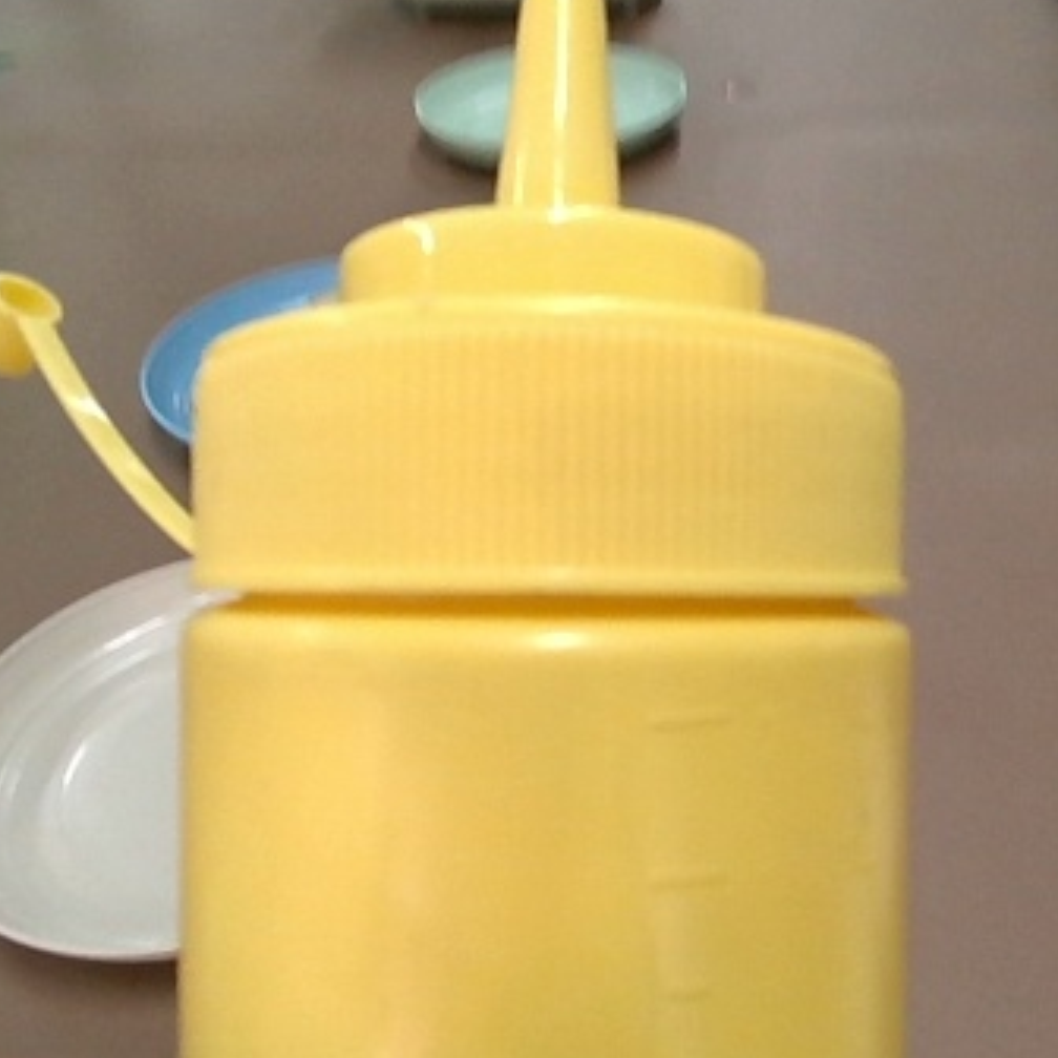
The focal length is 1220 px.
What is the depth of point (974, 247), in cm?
74.9
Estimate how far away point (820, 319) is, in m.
0.692
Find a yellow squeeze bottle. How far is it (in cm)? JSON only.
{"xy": [546, 728], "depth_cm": 7.8}
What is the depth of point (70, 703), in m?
0.481
